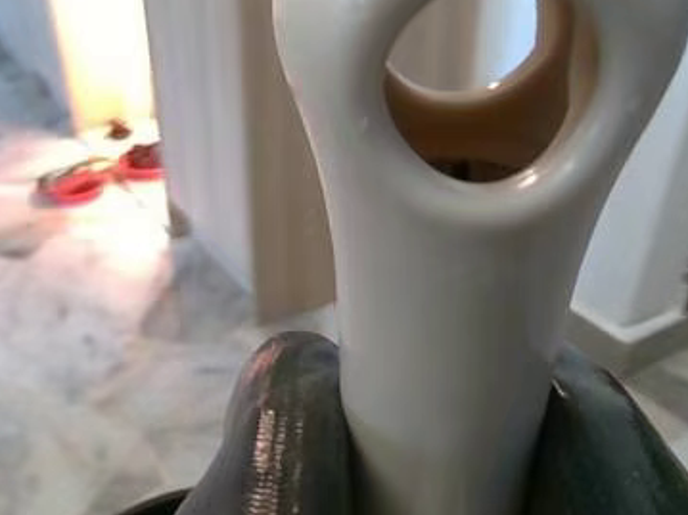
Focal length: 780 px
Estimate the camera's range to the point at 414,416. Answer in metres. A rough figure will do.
0.07
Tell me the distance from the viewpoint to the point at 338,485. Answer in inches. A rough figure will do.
3
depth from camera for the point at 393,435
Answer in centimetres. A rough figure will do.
7
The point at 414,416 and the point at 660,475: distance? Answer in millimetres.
22
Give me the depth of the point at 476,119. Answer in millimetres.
72
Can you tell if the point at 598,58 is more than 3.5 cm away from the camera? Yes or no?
yes
